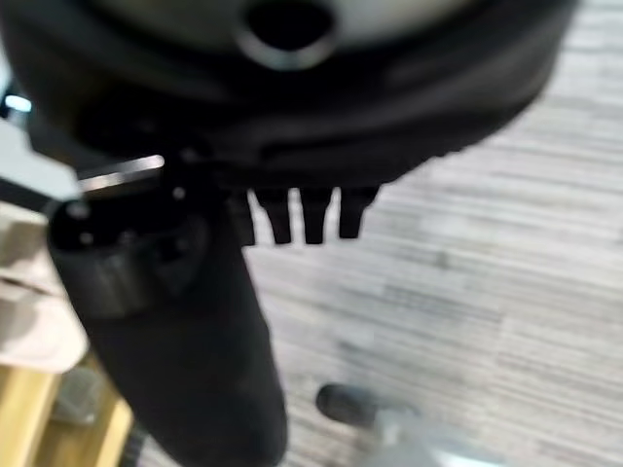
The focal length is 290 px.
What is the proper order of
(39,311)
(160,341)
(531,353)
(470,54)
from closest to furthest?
(470,54) → (160,341) → (39,311) → (531,353)

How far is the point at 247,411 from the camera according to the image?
0.280 feet

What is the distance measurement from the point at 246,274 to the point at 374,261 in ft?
1.72

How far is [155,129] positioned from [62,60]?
0.61 inches

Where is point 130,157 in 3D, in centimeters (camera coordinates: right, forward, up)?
(-3.6, 5.9, 1.7)

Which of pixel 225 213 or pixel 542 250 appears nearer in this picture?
pixel 225 213

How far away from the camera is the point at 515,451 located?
0.46m

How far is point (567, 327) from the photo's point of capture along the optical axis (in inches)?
19.02

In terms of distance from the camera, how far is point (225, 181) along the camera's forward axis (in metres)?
0.07

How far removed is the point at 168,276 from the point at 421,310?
1.807 ft

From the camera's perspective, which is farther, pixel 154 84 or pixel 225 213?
pixel 225 213

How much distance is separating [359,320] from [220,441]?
506mm

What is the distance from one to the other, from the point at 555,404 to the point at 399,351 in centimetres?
24.6

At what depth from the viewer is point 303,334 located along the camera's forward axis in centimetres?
58.9

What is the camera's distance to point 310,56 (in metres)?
0.04

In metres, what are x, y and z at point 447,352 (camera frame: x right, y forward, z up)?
(0.240, 0.517, -0.194)

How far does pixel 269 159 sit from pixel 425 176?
0.60 metres

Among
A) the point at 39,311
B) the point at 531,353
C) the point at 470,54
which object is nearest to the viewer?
the point at 470,54

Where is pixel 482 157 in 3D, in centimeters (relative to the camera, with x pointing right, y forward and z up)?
(33.6, 57.5, 16.9)

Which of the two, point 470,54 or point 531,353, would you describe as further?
point 531,353

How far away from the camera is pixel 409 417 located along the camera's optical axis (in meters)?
0.51

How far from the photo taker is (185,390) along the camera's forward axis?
2.85 inches

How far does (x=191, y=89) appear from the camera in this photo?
0.05 metres
